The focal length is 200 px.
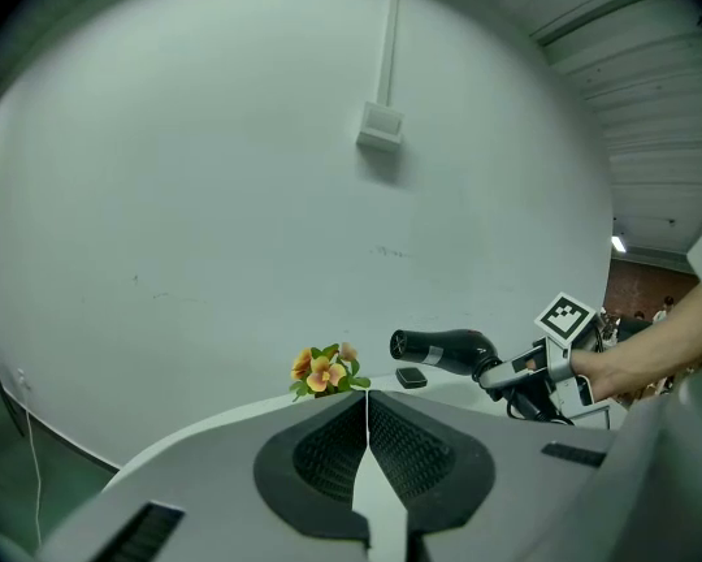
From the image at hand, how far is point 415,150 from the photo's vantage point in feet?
1.296

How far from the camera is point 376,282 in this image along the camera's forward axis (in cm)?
42.8

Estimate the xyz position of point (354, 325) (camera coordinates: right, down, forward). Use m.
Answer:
(0.007, 0.101, 0.434)

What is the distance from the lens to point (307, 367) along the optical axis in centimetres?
28.7

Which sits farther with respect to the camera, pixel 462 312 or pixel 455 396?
pixel 462 312

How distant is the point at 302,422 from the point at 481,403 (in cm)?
45.3

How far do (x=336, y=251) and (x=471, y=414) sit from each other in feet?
1.190

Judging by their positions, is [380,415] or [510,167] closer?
[380,415]

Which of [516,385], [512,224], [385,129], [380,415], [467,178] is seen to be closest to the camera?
[380,415]

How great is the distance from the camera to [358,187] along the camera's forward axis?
0.387 metres

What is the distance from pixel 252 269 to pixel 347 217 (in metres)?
0.215

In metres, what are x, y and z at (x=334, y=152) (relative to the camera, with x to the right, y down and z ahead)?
(-0.035, -0.260, 0.366)

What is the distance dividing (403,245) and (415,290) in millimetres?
112

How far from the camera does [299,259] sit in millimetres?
388

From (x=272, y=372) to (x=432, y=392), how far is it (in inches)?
14.69

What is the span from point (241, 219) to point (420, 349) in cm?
39.5

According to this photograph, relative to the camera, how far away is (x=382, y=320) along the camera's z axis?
0.445 metres

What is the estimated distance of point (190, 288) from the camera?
13.68 inches

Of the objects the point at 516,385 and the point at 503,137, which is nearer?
the point at 516,385

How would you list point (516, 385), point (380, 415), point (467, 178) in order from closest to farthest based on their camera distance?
point (380, 415), point (516, 385), point (467, 178)

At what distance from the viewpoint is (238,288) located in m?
0.370

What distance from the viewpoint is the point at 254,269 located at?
0.372m

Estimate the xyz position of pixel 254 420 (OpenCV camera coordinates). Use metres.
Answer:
(-0.044, 0.060, 0.070)
